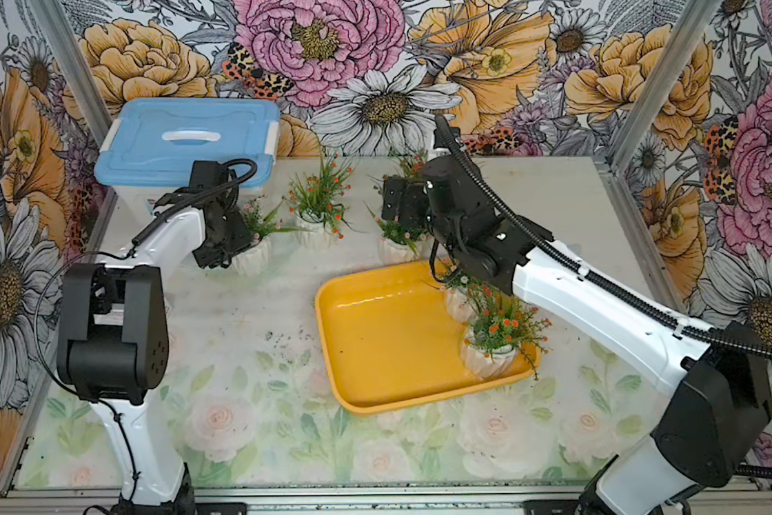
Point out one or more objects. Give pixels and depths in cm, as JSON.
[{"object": "yellow plastic tray", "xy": [389, 339], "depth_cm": 94.7}]
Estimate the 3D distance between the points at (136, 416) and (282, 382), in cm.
37.0
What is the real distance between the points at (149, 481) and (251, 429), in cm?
25.2
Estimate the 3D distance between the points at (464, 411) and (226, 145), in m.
0.648
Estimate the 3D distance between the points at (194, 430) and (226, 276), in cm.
29.1
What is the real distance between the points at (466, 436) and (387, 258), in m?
0.343
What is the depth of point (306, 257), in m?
1.079
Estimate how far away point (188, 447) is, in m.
0.831
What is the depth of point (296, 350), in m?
0.936
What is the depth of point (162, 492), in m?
0.630
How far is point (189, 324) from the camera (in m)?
0.975
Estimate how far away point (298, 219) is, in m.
1.040
